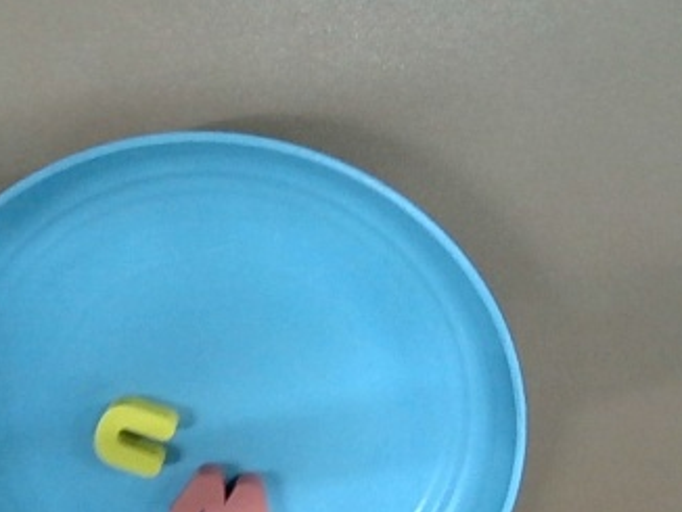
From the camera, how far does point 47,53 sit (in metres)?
0.240

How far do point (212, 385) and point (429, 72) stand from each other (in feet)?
0.394

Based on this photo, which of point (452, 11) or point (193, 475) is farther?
point (193, 475)

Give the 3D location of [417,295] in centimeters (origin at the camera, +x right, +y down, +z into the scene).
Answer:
(2.4, 1.3, 25.3)

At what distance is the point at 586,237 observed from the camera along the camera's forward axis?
10.36 inches

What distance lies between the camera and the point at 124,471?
26.7cm

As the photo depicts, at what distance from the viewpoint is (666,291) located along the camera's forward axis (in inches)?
10.59

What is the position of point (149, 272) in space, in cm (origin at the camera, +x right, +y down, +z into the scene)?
(-6.0, 0.5, 25.2)

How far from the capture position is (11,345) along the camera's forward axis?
0.252 meters

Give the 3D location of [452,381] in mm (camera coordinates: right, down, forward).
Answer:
(36, 41, 260)

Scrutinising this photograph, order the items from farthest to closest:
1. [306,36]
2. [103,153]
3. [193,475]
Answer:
1. [193,475]
2. [306,36]
3. [103,153]

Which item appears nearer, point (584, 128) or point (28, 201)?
point (28, 201)

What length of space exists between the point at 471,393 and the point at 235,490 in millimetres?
85

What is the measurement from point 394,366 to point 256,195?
7.1cm

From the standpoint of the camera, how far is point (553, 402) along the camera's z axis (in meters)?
0.276

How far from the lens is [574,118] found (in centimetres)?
25.4

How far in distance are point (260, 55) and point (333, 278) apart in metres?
0.071

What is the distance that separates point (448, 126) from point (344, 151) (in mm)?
33

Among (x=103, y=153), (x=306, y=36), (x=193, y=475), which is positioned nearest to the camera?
(x=103, y=153)

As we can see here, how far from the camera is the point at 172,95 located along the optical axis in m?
0.245

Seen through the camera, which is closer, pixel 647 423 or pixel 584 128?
pixel 584 128

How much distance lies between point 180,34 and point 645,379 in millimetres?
188

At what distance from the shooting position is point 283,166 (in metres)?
0.235
